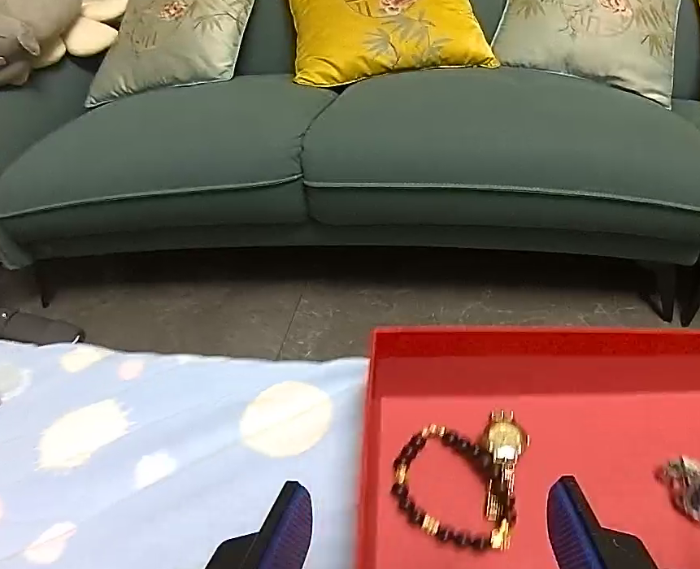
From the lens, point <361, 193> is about 759 millimetres away.
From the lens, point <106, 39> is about 1112 millimetres away.
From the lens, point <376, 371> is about 251 millimetres away.
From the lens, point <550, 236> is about 763 millimetres away.
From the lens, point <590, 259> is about 1065 millimetres away.
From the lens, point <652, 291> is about 959 millimetres away.
